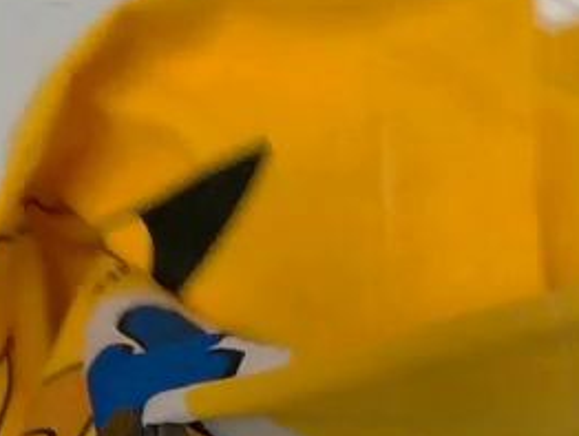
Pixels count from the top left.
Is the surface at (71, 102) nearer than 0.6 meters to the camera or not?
yes

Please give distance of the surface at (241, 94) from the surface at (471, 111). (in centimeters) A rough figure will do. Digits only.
7

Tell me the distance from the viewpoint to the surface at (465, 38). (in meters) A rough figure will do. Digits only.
0.27

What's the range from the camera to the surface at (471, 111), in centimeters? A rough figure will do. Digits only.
27

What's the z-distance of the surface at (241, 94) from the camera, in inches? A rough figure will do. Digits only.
11

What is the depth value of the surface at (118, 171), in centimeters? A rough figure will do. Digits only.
29

